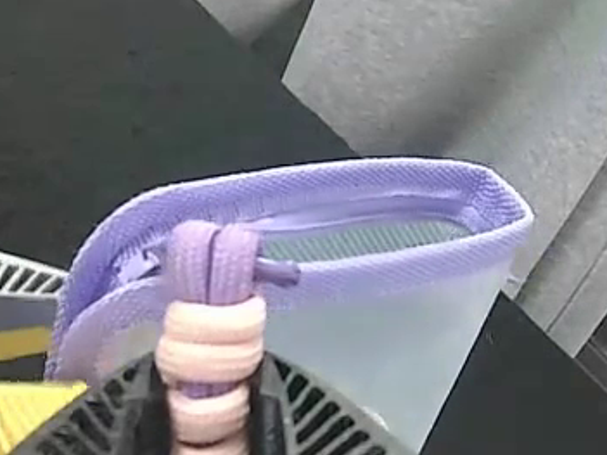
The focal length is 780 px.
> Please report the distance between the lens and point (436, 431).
397 mm.
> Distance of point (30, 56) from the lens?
445 mm.
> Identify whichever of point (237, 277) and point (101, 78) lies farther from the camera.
Point (101, 78).
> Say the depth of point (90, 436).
105 mm.
